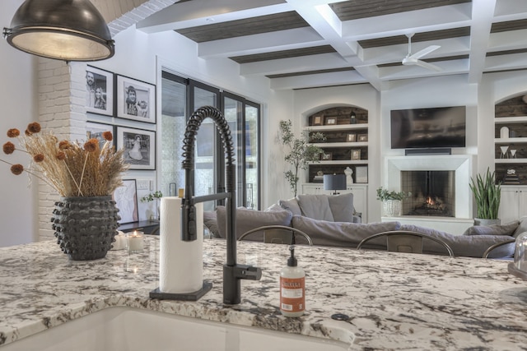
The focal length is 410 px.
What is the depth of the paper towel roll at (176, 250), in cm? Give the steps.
Edges: (180, 198), (180, 293)
Physical span ≈ 24.4 cm
Span in the image = 293 - 198 = 95 px
Distance from the camera = focal length × physical span / span in the image = 410 × 24.4 / 95 = 105.3 cm
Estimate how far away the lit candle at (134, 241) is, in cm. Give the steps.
Edges: (135, 230), (135, 252)
Physical span ≈ 8.7 cm
Span in the image = 252 - 230 = 22 px
Distance from the camera = focal length × physical span / span in the image = 410 × 8.7 / 22 = 162.1 cm
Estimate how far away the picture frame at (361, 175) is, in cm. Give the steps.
Edges: (361, 165), (361, 183)
Physical span ≈ 34.8 cm
Span in the image = 183 - 165 = 18 px
Distance from the camera = focal length × physical span / span in the image = 410 × 34.8 / 18 = 792.7 cm
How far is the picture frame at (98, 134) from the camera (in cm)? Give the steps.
Edges: (86, 135), (114, 135)
Physical span ≈ 27.3 cm
Span in the image = 114 - 86 = 28 px
Distance from the camera = focal length × physical span / span in the image = 410 × 27.3 / 28 = 399.8 cm
